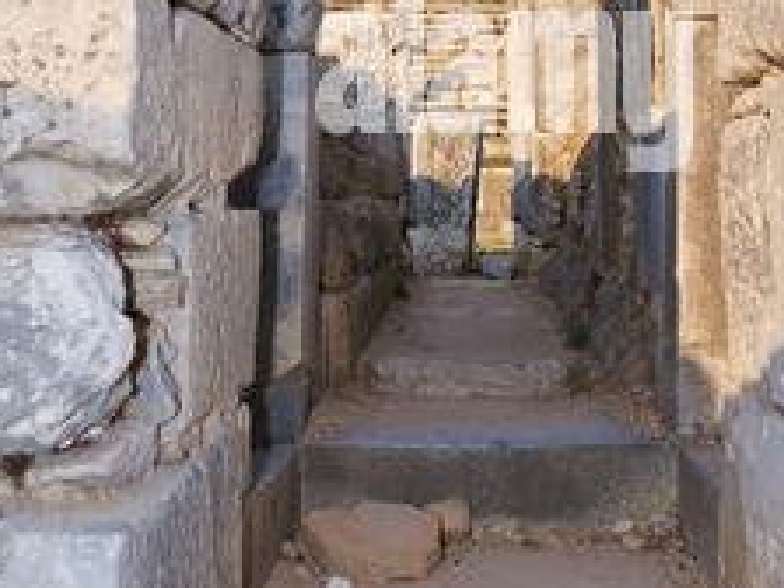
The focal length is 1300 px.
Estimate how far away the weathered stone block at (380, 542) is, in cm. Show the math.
Edges: (303, 542), (442, 542)
Actual size ~ 38.9 cm
Size in the image = 442 - 303 = 139 px
Depth = focal length * actual size / size in the image = 1300 * 38.9 / 139 = 363.8 cm
